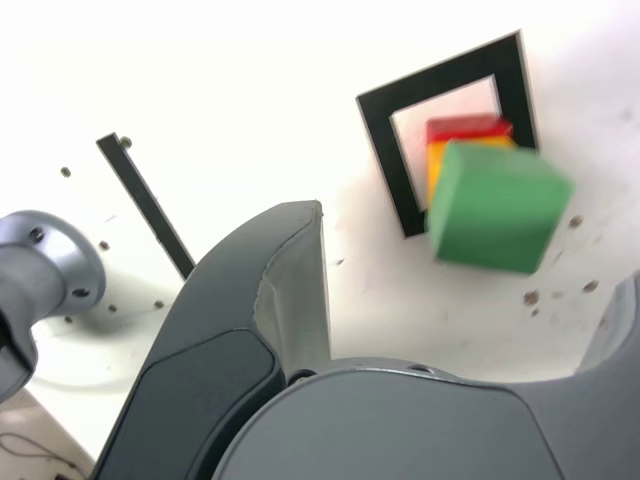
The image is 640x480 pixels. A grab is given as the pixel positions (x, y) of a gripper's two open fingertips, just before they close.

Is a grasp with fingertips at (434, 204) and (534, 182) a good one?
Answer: No

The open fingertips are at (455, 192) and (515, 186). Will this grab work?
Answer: No

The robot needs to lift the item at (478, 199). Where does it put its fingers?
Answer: [[399, 167], [570, 226]]

